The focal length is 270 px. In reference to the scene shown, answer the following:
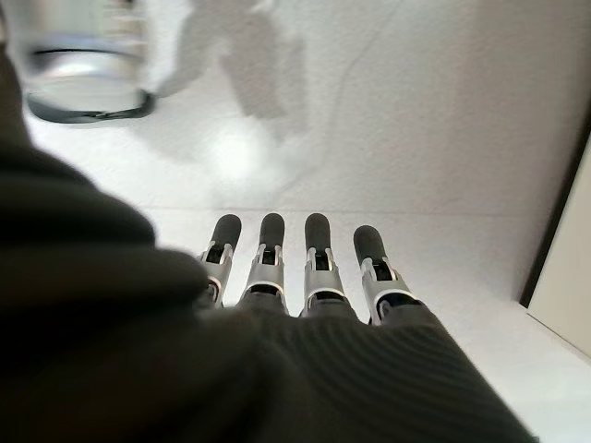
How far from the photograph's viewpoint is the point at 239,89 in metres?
0.192

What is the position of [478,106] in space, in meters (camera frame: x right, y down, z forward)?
(0.154, -0.088, 0.204)

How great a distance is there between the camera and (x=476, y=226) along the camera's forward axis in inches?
9.36

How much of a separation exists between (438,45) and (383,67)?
0.129 ft

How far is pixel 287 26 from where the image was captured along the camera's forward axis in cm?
18.1

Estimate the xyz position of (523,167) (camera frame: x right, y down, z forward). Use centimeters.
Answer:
(20.4, -4.7, 22.2)

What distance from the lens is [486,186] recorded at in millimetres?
226

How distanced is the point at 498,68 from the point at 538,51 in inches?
1.28

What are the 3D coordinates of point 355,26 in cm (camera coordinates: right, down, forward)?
(5.5, -13.3, 18.3)

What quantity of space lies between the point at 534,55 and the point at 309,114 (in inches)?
6.59

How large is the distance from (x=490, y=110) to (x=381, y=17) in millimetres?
108

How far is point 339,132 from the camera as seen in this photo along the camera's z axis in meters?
0.206

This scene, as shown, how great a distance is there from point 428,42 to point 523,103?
90 millimetres

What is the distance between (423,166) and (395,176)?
0.074 ft

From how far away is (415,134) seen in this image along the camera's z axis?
0.209 m

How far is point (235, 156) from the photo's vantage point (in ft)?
0.680

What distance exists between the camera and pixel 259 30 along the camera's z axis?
181mm

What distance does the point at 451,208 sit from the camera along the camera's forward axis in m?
0.232
